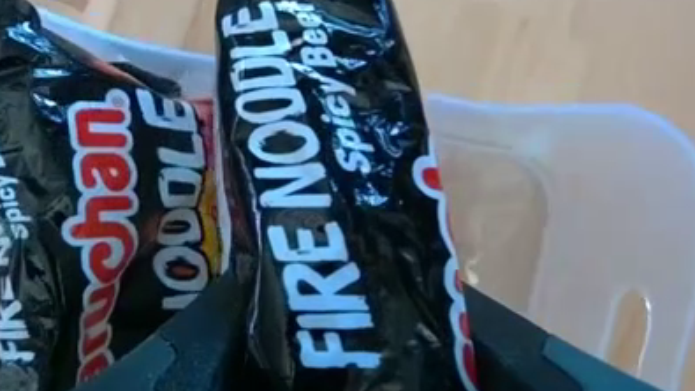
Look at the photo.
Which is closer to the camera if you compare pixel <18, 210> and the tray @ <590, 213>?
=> Pixel <18, 210>
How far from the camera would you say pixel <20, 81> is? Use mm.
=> 115 mm
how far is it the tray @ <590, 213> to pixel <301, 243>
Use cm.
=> 15.7 cm
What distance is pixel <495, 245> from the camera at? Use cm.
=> 20.7 cm
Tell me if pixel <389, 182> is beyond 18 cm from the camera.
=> No
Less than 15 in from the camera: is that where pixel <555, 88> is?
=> Yes
